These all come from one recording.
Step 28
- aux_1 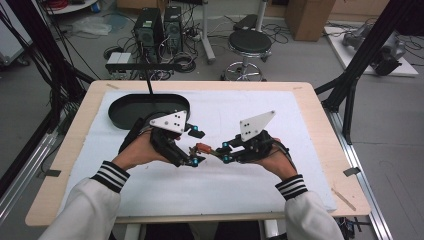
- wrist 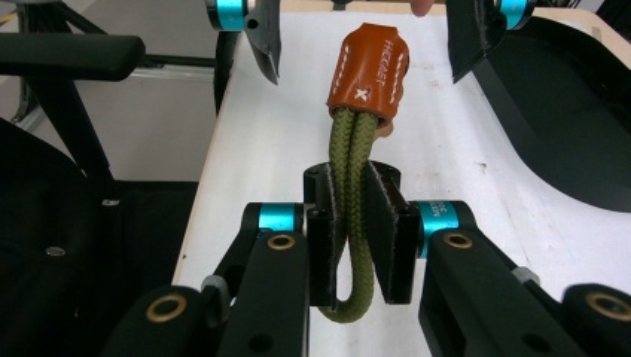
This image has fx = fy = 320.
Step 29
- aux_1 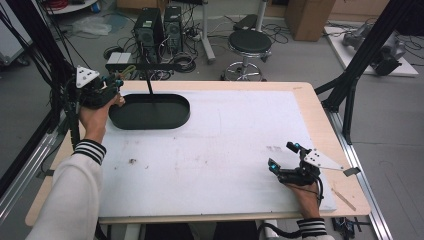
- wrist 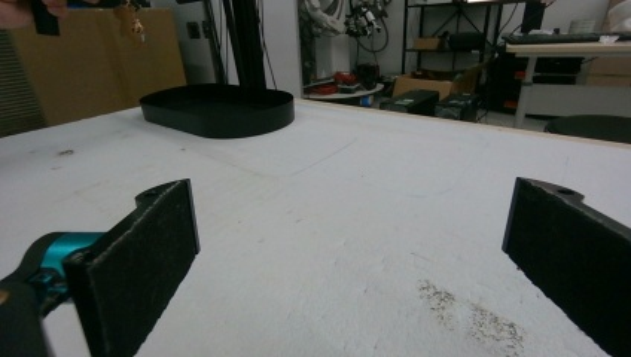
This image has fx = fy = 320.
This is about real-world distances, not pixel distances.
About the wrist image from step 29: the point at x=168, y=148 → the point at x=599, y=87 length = 182.7 centimeters.
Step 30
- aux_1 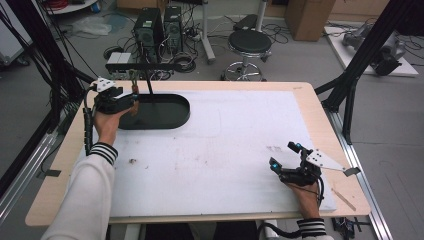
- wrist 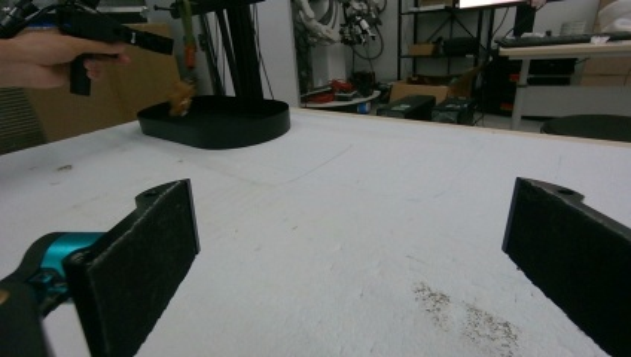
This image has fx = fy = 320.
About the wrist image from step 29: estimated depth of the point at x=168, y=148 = 40.2 centimeters.
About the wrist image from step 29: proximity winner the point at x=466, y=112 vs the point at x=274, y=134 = The point at x=274, y=134.
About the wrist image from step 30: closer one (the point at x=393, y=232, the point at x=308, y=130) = The point at x=393, y=232.
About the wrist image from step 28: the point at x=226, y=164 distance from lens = 29.9 centimeters.
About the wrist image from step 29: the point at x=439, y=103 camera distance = 171.0 centimeters.
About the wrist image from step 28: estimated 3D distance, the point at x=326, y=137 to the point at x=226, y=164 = 10.0 centimeters.
